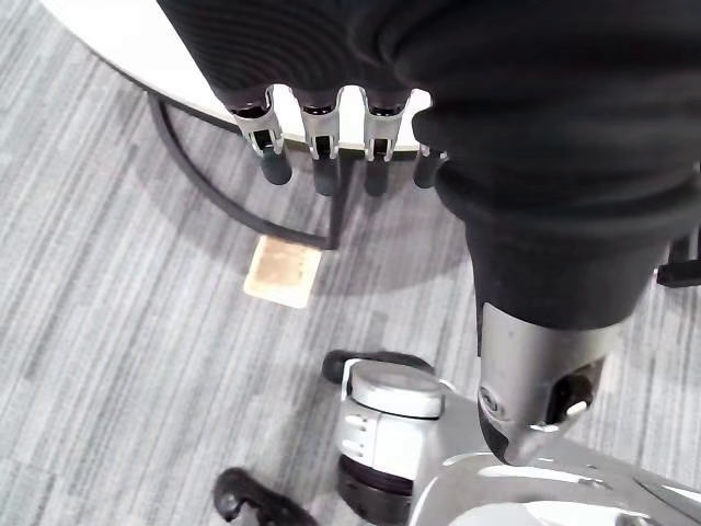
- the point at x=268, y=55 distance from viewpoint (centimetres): 7.8
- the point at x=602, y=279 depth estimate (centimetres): 6.4
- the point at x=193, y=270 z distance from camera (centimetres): 60.0
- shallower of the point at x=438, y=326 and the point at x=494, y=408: point at x=494, y=408
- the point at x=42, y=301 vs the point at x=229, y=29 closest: point at x=229, y=29
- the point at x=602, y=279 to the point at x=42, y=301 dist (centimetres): 77.7
